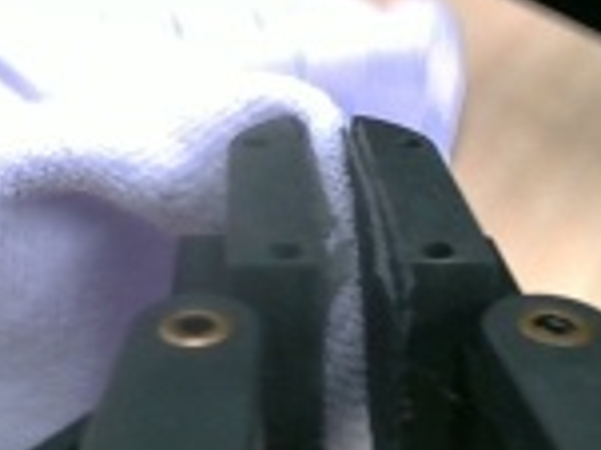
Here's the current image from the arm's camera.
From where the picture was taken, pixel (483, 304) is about 7.9 cm away.
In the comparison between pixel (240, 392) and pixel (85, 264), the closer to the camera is pixel (240, 392).
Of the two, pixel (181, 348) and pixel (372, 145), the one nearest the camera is pixel (181, 348).
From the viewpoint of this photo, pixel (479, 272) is 7.9 cm away.
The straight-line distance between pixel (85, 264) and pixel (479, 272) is 5.8 cm.
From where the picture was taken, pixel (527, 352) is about 6.8 cm away.
